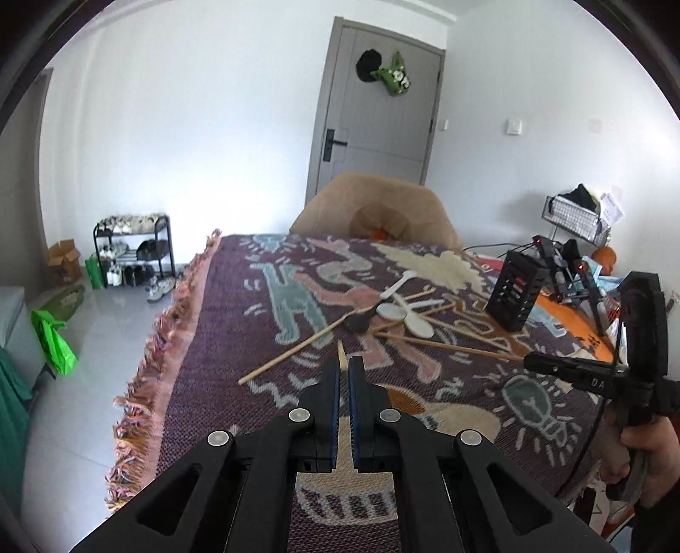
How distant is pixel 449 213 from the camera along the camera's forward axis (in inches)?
60.86

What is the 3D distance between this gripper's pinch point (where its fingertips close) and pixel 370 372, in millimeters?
153

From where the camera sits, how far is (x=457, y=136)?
53.40 inches

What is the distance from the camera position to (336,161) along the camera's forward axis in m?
1.62

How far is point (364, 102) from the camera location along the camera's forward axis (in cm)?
142.3

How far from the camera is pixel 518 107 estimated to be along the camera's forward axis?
832mm

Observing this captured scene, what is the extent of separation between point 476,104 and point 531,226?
2.862ft

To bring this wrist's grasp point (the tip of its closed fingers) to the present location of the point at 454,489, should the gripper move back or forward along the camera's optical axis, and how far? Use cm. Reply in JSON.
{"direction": "back", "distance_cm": 8.1}

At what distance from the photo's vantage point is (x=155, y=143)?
1.23 meters

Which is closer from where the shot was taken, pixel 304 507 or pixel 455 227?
pixel 304 507

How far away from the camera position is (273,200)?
5.519ft

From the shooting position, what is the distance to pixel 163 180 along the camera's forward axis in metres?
1.38

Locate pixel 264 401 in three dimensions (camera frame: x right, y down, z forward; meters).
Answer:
(-0.071, 0.096, 0.219)

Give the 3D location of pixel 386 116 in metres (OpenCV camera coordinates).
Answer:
(0.306, -1.252, 1.503)

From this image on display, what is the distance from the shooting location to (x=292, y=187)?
1.66 m

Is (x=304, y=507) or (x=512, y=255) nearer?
(x=304, y=507)

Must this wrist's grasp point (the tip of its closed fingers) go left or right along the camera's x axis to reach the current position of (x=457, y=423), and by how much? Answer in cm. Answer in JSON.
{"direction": "right", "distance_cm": 11.5}

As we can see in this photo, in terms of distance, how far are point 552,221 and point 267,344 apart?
0.99 metres

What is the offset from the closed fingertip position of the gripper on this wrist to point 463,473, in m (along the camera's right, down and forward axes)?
(0.030, 0.009, -0.081)

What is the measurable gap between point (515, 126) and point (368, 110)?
3.247 feet

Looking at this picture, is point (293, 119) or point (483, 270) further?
point (293, 119)

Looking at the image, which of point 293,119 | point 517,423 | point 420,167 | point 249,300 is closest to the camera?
point 517,423

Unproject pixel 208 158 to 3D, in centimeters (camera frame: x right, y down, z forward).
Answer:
(-89.5, -91.7, 140.5)

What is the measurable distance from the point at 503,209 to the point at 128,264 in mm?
2425

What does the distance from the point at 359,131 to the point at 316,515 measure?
1899mm

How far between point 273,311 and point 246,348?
0.08 meters

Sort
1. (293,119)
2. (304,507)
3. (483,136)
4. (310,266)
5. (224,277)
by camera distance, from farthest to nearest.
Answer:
(293,119) > (483,136) > (310,266) > (224,277) > (304,507)
